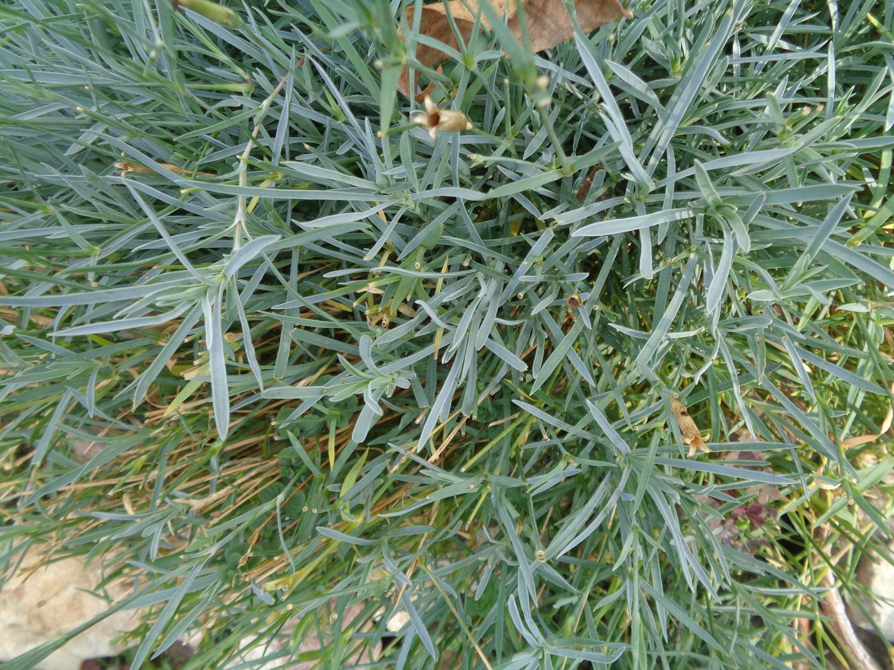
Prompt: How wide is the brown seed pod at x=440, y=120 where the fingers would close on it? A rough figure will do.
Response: 8 millimetres

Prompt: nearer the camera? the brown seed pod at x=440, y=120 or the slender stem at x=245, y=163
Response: the brown seed pod

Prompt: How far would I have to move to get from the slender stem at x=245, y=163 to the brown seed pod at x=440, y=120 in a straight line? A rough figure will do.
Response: 109 millimetres

